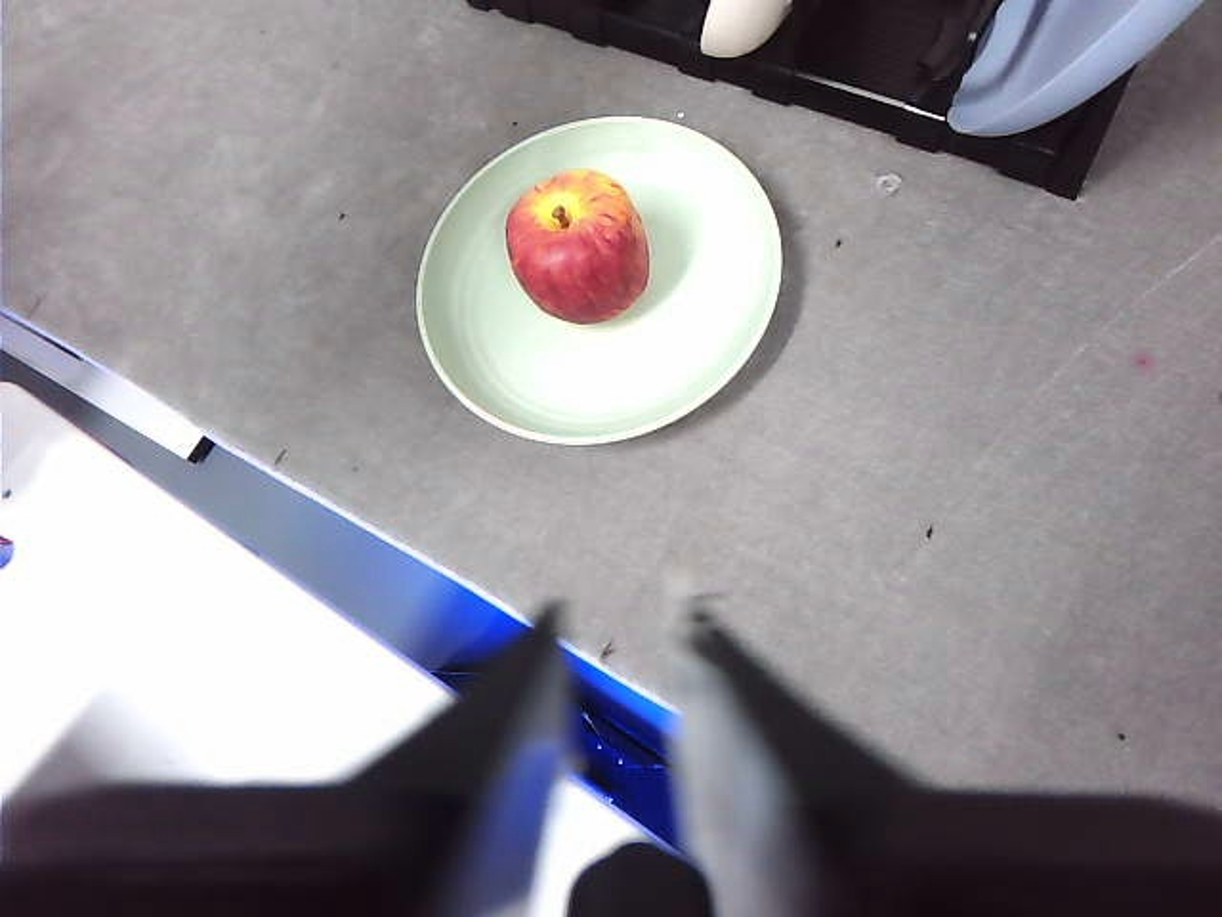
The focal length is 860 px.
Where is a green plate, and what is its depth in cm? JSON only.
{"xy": [554, 381], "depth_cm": 46.5}
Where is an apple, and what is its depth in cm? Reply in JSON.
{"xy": [575, 230], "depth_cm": 41.4}
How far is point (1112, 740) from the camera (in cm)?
36.4
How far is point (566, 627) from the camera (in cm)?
11.6
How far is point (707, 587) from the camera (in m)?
0.418
